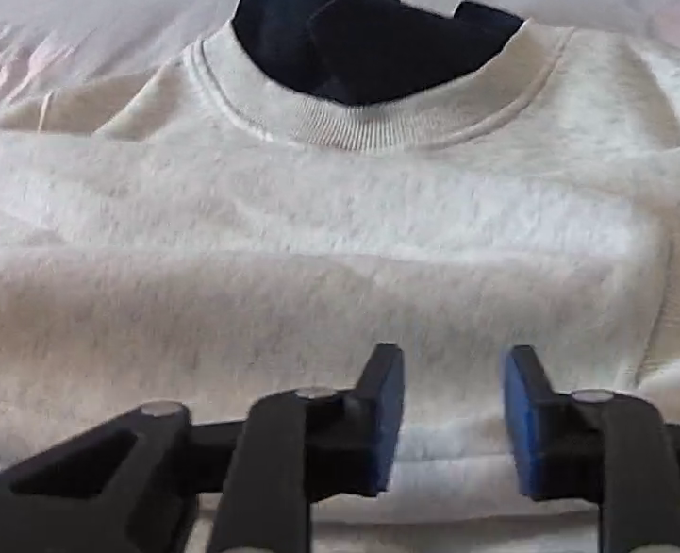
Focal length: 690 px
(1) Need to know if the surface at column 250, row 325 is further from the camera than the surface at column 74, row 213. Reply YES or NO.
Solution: NO.
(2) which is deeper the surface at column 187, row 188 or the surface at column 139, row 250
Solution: surface at column 187, row 188
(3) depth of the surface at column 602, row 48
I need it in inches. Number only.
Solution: 11.4
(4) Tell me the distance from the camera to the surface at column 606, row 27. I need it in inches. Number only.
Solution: 14.1
